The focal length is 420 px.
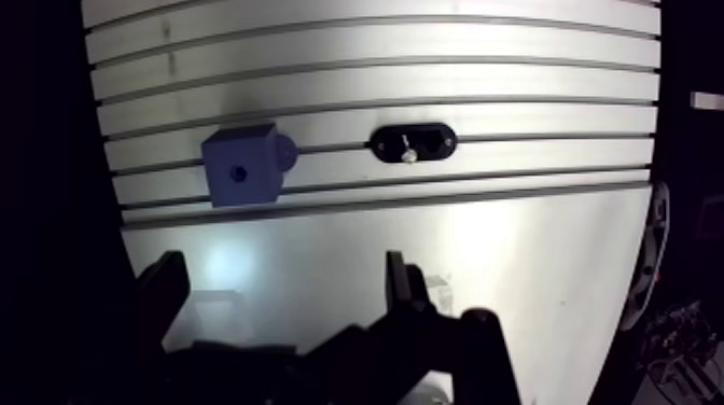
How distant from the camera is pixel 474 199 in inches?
20.58

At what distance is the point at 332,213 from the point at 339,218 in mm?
11

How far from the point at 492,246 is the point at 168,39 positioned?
50.1 centimetres

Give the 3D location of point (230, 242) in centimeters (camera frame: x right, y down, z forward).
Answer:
(-16.8, 3.8, 52.7)

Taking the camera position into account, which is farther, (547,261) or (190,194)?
(547,261)

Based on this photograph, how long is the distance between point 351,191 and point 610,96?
38.5 centimetres

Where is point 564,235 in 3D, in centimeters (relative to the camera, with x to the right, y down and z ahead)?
(29.9, 3.1, 54.5)

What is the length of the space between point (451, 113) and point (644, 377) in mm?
2203

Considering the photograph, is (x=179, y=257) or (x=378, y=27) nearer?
(x=179, y=257)

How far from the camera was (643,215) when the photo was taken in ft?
1.766

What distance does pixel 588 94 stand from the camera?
1.565 feet

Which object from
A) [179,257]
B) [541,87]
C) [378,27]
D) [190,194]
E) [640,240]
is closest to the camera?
[179,257]

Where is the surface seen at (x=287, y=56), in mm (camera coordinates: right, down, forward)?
(-82, -182, 450)

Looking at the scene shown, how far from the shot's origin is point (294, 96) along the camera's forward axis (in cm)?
46.9

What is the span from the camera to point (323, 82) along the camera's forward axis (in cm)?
46.4

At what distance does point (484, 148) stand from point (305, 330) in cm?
35.9

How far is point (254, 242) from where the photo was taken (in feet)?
1.735

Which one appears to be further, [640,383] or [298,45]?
[640,383]

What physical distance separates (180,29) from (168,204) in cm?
23.1

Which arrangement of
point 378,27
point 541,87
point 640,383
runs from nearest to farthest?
point 378,27
point 541,87
point 640,383

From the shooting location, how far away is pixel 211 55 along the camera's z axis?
0.443 meters

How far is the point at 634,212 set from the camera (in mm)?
536

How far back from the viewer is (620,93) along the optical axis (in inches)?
18.75
